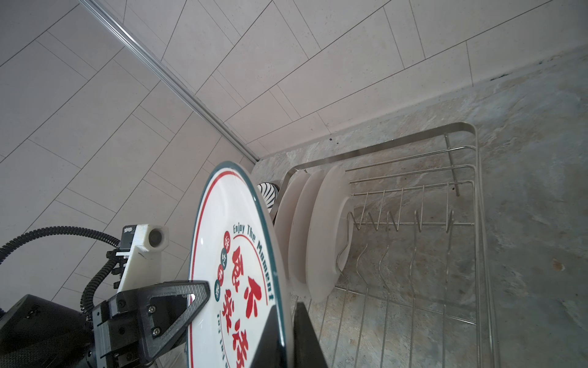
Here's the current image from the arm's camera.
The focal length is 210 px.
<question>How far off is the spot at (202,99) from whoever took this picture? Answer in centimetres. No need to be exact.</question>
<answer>76 cm</answer>
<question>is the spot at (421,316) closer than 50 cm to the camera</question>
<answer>yes</answer>
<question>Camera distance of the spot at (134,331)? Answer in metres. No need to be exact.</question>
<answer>0.21 m</answer>
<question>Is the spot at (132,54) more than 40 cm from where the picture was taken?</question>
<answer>yes</answer>
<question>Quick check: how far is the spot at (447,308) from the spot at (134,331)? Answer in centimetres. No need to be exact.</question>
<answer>35 cm</answer>
